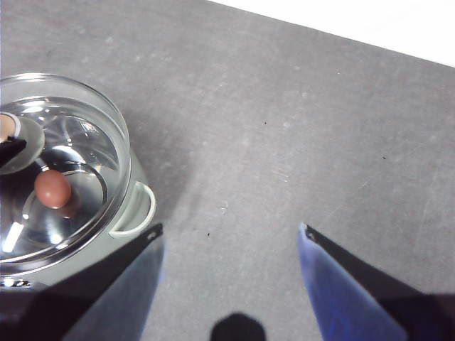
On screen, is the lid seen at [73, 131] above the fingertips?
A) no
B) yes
B)
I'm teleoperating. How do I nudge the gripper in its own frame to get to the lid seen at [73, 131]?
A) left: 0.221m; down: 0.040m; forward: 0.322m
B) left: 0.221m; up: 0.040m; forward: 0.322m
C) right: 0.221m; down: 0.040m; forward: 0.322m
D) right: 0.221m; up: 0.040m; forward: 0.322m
A)
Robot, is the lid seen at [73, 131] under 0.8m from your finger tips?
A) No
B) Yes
B)
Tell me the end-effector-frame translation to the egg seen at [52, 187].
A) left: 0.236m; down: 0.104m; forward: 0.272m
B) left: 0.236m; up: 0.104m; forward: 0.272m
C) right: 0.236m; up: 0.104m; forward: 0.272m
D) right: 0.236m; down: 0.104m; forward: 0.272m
A)
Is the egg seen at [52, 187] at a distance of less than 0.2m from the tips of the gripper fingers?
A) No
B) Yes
A)
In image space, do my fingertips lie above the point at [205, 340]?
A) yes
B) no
A)
